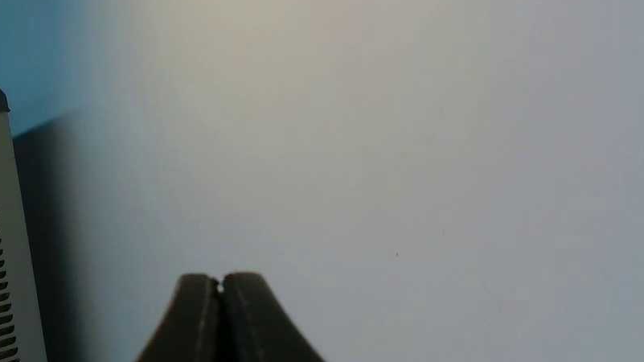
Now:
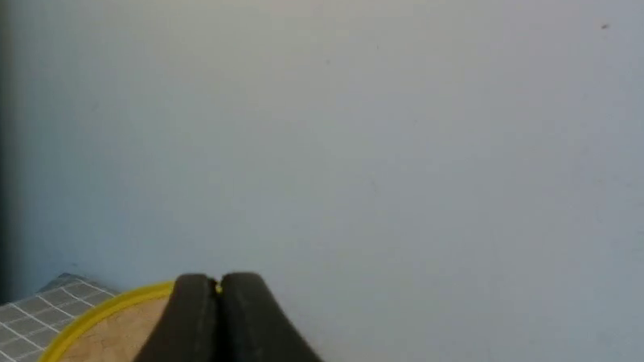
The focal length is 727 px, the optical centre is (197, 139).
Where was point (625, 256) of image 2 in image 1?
out of view
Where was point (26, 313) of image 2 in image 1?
out of view
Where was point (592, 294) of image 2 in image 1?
out of view
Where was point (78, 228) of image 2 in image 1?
out of view
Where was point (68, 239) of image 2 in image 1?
out of view
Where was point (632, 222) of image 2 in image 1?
out of view
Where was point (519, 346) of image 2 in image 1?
out of view
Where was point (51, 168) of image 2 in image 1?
out of view
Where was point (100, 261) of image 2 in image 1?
out of view
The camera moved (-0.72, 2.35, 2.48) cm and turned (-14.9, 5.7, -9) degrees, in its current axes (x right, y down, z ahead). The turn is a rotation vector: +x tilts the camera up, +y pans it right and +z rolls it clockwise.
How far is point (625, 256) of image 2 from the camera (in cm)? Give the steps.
Same point in image 1: out of view, so can't triangulate
Estimated depth ≈ 57.9 cm
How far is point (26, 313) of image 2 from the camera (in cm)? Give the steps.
Same point in image 1: out of view, so can't triangulate
Estimated depth ≈ 104.2 cm
